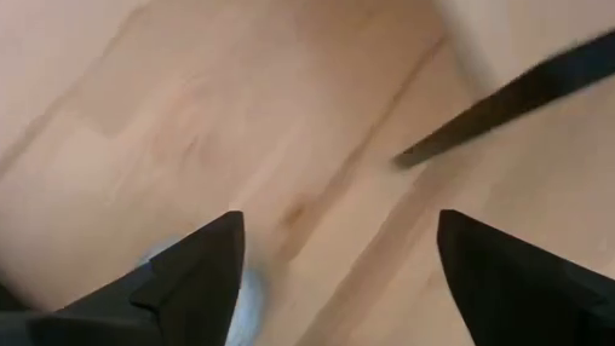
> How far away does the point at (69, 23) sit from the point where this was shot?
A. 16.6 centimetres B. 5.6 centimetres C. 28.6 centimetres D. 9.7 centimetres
C
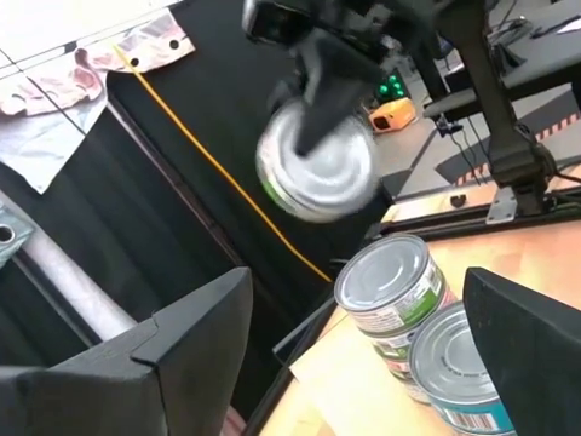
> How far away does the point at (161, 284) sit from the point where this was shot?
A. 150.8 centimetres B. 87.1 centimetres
A
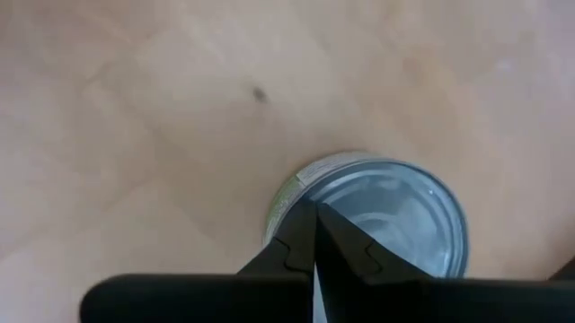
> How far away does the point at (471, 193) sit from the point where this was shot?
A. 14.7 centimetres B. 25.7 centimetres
A
